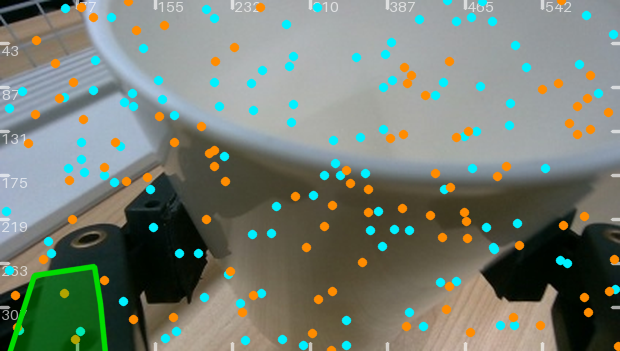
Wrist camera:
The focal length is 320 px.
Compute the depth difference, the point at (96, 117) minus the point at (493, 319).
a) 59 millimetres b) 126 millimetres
a) 59 millimetres
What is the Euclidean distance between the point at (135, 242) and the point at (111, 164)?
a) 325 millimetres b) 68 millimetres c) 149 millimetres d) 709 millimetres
c) 149 millimetres
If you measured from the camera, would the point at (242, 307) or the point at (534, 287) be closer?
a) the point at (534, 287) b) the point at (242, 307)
a) the point at (534, 287)
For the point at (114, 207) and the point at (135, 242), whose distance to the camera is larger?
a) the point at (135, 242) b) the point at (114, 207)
b) the point at (114, 207)
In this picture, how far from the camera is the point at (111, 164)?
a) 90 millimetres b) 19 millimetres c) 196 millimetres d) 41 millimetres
c) 196 millimetres
